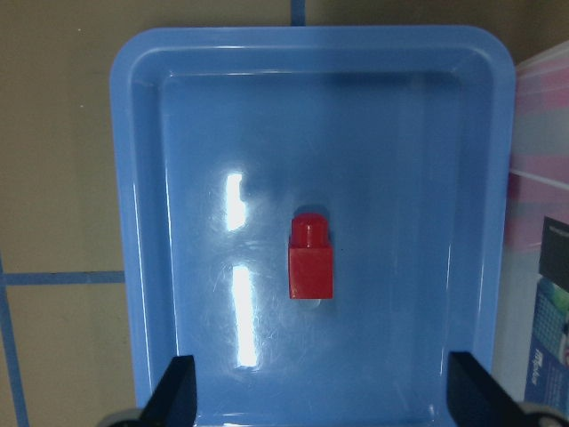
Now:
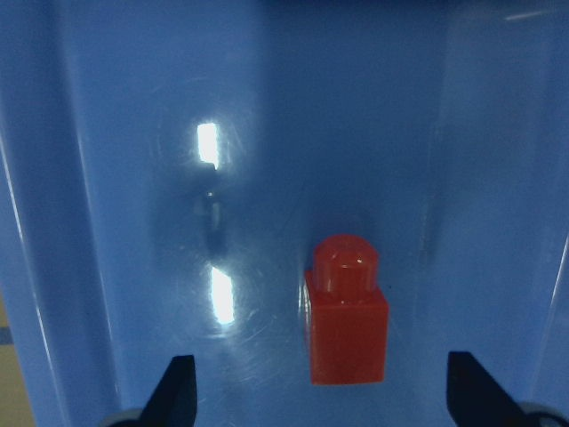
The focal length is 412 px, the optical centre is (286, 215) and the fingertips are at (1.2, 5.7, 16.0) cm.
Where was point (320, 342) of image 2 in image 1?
[294, 271]
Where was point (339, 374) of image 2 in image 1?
[305, 292]
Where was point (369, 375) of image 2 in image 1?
[323, 293]
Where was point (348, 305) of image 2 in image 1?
[309, 249]
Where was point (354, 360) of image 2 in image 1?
[314, 283]
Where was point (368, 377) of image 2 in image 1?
[323, 294]
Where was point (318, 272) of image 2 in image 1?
[293, 233]
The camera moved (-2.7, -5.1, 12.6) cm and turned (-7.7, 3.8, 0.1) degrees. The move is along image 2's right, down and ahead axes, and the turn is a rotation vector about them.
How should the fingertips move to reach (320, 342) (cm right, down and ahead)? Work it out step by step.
In image 1: (294, 271)
Lens distortion: small
With the camera's turn undone = (294, 271) rotated by (7.7, -3.8, -0.1) degrees = (267, 215)
Shift in y = 215 − 342 = -127 px
Pixels from centre = 215 − 215 = 0 px
Depth = (focal length × move down − pixels from centre × move ahead) ÷ shift = (412 × (-5.1) − 0 × 12.6) ÷ (-127) = (-2101.2 − 0) ÷ (-127) = -2101.2 ÷ (-127) = 16.5 cm
Right of the camera = (x − centre x) × depth ÷ focal length = (320 − 286) × 16.5 ÷ 412 = 1.4 cm
Down from the camera = (y − centre y) × depth ÷ focal length = (342 − 215) × 16.5 ÷ 412 = 5.1 cm
From the fingertips = (right, down, depth) − fingertips = (1.4, 5.1, 16.5) − (1.2, 5.7, 16.0) = (0.2, -0.6, 0.5) cm
If I closed now, would that point be between the fingertips? maybe
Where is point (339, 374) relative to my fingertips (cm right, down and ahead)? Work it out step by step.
In image 1: (305, 292)
Lens distortion: small
With the camera's turn undone = (305, 292) rotated by (7.7, -3.8, -0.1) degrees = (278, 236)
Shift in y = 236 − 374 = -138 px
Pixels from centre = 236 − 215 = 21 px
Depth = (focal length × move down − pixels from centre × move ahead) ÷ shift = (412 × (-5.1) − 21 × 12.6) ÷ (-138) = (-2101.2 − 264.6) ÷ (-138) = -2365.8 ÷ (-138) = 17.1 cm
Right of the camera = (x − centre x) × depth ÷ focal length = (339 − 286) × 17.1 ÷ 412 = 2.2 cm
Down from the camera = (y − centre y) × depth ÷ focal length = (374 − 215) × 17.1 ÷ 412 = 6.6 cm
From the fingertips = (right, down, depth) − fingertips = (2.2, 6.6, 17.1) − (1.2, 5.7, 16.0) = (1.0, 0.9, 1.1) cm
If I closed now, would that point be between the fingertips? maybe
